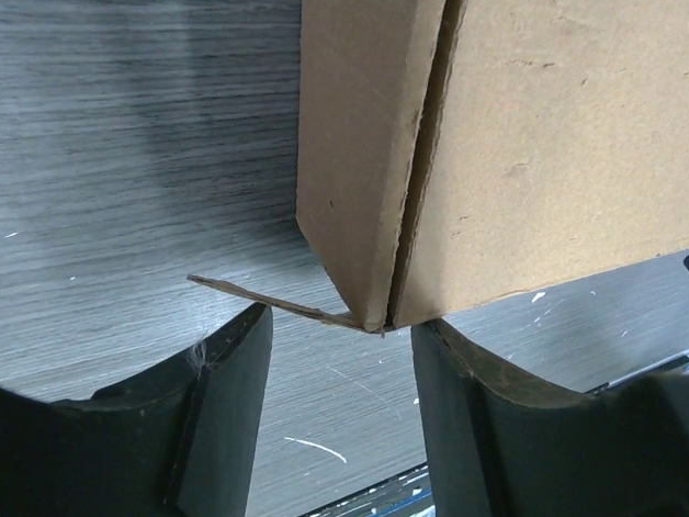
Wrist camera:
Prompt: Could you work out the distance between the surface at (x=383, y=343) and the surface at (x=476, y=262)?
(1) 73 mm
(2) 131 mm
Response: 2

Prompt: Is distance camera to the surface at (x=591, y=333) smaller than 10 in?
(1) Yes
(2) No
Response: 2

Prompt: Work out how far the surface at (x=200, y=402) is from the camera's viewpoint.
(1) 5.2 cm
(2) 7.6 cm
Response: 2

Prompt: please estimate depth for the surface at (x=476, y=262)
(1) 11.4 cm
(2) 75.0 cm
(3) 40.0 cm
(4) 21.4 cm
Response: 1

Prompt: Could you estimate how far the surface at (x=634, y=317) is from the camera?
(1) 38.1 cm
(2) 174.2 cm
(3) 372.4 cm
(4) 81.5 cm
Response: 1

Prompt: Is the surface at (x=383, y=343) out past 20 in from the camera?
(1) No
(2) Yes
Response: 1

